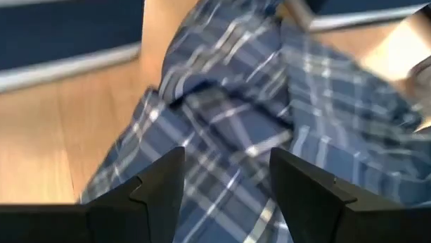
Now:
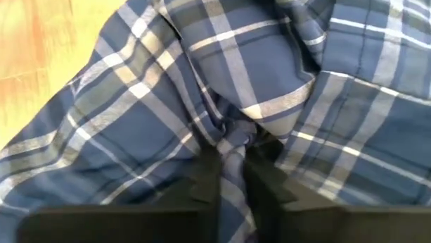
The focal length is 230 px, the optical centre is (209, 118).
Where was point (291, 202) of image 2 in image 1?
on the gripper
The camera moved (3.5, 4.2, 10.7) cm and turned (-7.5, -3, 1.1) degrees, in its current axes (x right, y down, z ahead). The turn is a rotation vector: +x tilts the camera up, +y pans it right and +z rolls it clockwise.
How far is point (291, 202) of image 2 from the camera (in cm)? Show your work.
Same point in image 1: it moves with the camera, so can't triangulate
Estimated depth ≈ 6.1 cm
